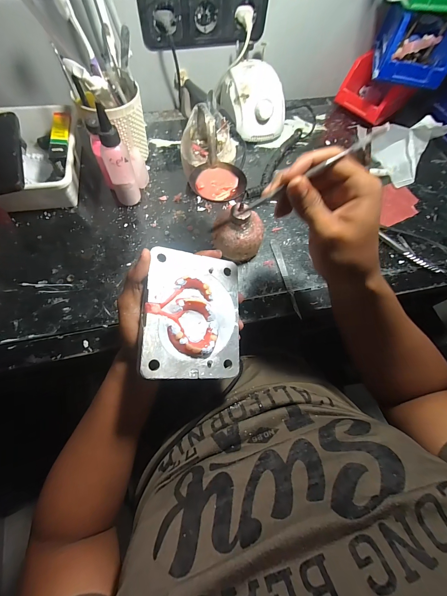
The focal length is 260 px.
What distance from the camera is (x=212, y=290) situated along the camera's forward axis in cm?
30.3

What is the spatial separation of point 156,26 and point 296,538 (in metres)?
0.696

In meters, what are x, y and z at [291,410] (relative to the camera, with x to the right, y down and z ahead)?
(0.080, 0.133, 0.308)

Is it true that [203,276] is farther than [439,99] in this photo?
No

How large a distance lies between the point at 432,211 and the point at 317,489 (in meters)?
0.495

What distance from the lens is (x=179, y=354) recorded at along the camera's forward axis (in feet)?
0.876

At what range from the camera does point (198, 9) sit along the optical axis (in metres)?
0.432

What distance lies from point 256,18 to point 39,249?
545mm

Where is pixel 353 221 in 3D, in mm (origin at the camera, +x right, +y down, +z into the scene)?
(116, -68, 235)

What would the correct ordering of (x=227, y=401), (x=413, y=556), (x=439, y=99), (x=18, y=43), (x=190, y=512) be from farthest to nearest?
(x=439, y=99)
(x=18, y=43)
(x=227, y=401)
(x=190, y=512)
(x=413, y=556)

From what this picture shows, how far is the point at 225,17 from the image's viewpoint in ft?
1.465

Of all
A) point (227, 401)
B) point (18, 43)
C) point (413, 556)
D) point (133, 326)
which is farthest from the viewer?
point (18, 43)

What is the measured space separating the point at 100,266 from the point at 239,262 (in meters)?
0.209

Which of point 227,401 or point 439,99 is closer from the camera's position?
point 227,401

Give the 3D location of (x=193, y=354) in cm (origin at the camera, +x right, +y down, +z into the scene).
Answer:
(-3.2, 5.9, 27.2)

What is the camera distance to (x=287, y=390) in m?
0.327

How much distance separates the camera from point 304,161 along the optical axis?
0.226 metres

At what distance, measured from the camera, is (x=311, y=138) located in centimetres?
54.1

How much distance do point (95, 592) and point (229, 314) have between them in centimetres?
29.1

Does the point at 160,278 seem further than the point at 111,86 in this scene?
No

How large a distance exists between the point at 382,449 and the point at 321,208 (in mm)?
229

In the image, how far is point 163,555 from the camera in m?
0.204

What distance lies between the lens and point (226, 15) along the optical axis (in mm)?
444
